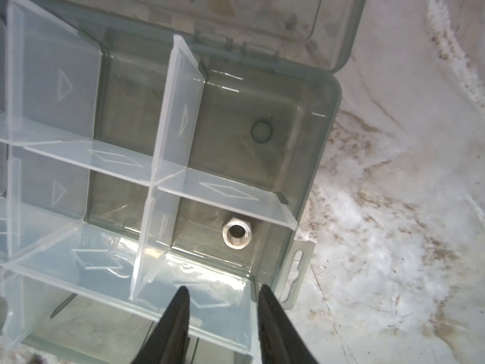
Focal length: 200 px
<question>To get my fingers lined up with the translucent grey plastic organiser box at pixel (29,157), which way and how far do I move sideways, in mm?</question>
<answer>Maybe 101 mm left.</answer>
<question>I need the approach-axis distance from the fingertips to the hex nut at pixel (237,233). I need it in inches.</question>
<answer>2.4 in more.</answer>
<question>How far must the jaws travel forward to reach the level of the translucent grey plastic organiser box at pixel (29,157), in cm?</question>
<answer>Close to 4.0 cm.</answer>
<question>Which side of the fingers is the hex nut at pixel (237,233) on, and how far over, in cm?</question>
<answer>1.2 cm right or so.</answer>
